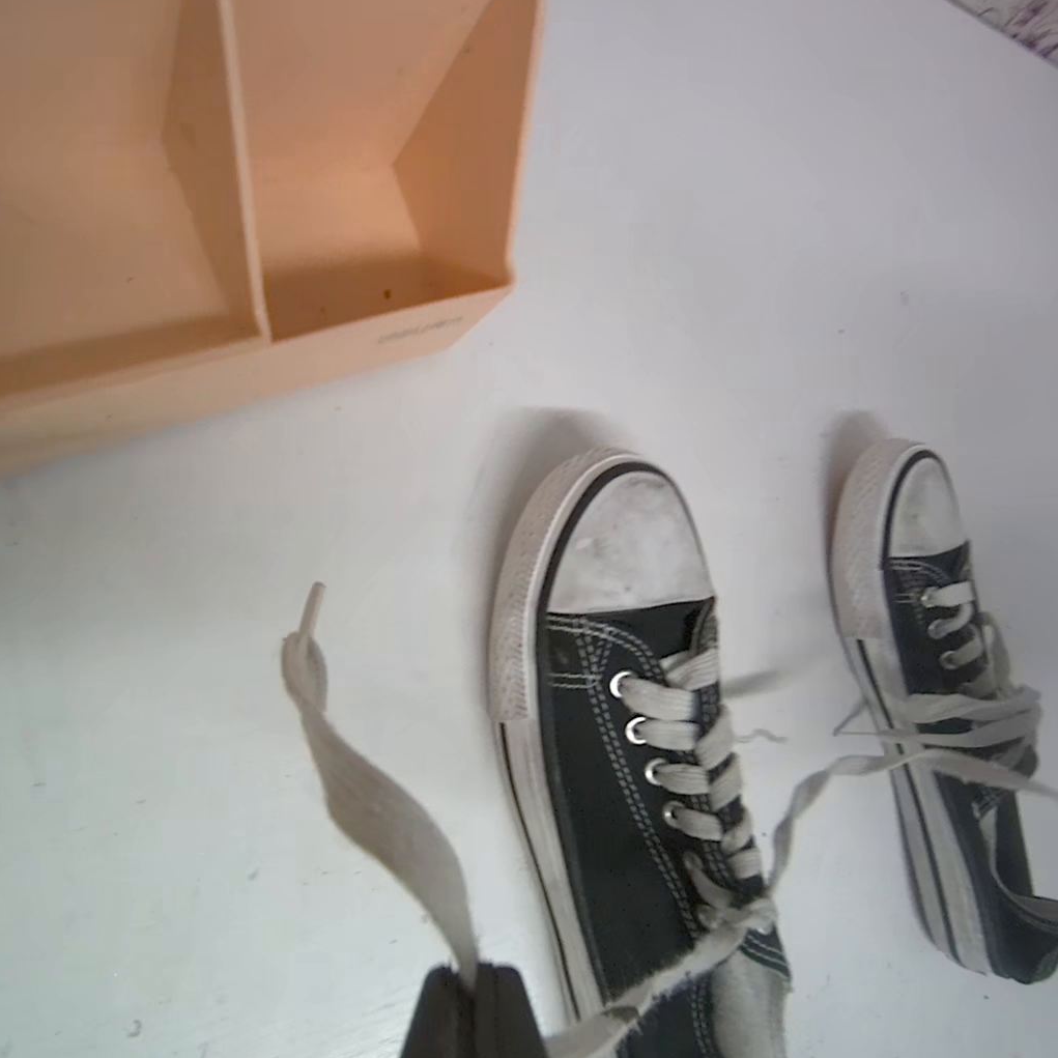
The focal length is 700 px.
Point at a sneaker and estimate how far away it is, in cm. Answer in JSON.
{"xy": [615, 735], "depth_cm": 24.1}
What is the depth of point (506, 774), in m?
0.250
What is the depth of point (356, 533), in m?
0.233
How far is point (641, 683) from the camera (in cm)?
23.6
